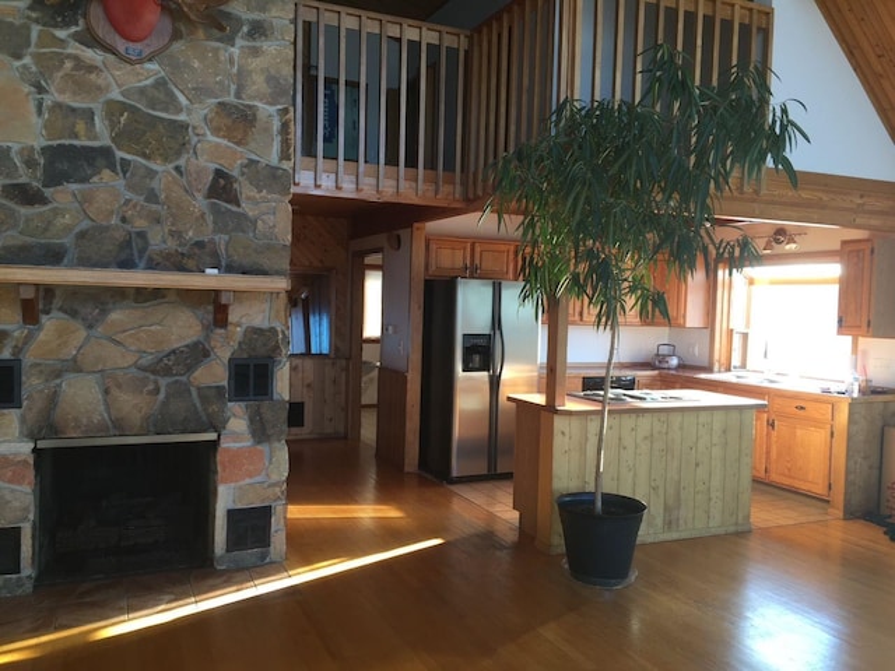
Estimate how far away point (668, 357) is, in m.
7.562
